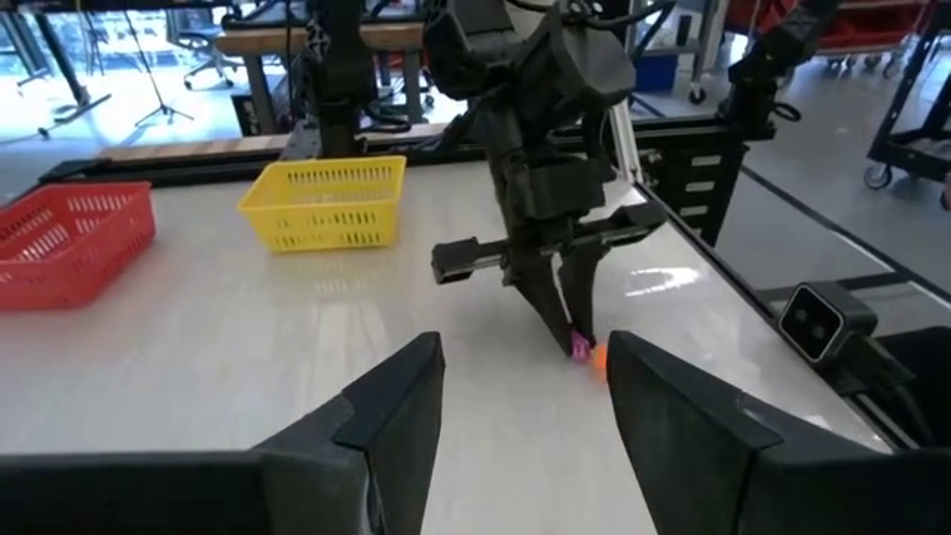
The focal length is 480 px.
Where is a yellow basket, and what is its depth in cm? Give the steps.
Pixel: (315, 213)
Opposite edges: (238, 209), (398, 200)
Span in pixels = √((398 − 238)² + (209 − 200)²) = 160 px
Real span ≈ 14.7 cm
Depth = focal length × real span / span in pixels = 480 × 14.7 / 160 = 44.1 cm
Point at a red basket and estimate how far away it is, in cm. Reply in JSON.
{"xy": [83, 253], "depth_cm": 40.9}
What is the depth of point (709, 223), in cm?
76.3
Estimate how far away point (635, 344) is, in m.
0.10
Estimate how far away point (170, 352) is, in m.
0.36
